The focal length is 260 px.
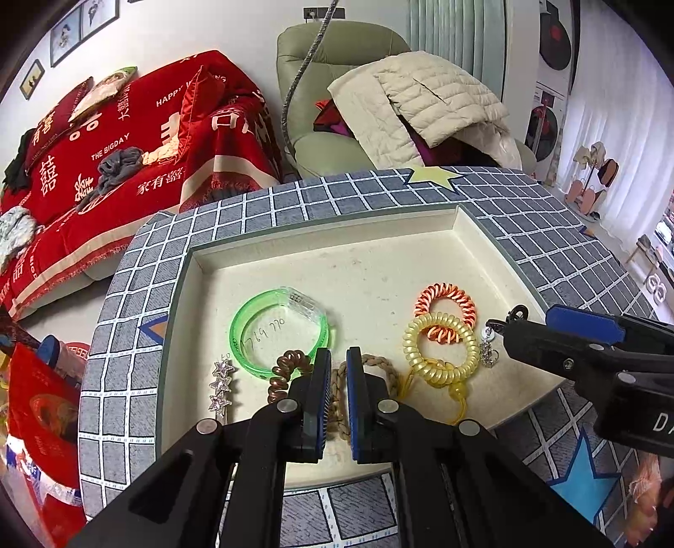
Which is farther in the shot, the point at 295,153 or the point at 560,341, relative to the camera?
the point at 295,153

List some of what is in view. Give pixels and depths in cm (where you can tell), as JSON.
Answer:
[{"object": "orange coil tie", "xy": [447, 302]}, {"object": "braided band", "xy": [384, 364]}, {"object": "green bangle", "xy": [278, 327]}, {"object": "star hairpin", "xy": [221, 386], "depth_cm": 16.0}, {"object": "yellow coil tie", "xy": [440, 350]}, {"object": "beige jacket", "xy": [421, 106], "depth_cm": 49.3}]

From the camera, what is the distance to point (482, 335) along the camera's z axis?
18.2 centimetres

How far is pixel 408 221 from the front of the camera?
0.261 metres

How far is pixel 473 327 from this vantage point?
18.2 cm

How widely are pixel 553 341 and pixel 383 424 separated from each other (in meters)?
0.081

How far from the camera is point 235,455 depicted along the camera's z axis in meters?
0.064

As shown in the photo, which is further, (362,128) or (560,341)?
(362,128)

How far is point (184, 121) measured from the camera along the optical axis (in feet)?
2.340

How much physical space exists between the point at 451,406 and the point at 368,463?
111 millimetres

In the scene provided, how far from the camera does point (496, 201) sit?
0.334 meters

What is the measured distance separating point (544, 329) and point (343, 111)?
0.761m

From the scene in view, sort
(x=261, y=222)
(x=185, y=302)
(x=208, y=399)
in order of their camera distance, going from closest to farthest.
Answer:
(x=208, y=399), (x=185, y=302), (x=261, y=222)

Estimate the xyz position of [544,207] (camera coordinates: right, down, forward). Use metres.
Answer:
(0.362, -0.144, 0.339)

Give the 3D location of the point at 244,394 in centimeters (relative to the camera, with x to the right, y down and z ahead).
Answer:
(-6.7, 7.4, 16.4)

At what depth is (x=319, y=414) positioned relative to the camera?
0.254 feet

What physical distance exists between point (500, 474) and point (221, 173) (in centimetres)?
87.2

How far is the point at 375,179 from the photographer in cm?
36.4
